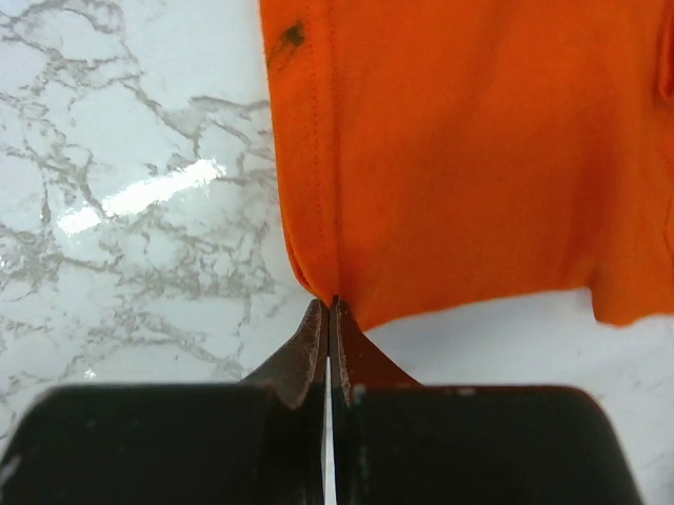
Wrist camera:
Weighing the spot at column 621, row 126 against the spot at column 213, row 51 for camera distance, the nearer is the spot at column 213, row 51.
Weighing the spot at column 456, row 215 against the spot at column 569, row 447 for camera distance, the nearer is the spot at column 569, row 447.
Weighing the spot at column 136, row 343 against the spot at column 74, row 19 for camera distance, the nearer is the spot at column 74, row 19.
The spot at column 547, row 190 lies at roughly 15.2 centimeters from the camera.
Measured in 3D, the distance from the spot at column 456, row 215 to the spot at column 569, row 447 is 12.4 centimeters.
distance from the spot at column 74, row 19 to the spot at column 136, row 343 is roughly 11.0 centimeters
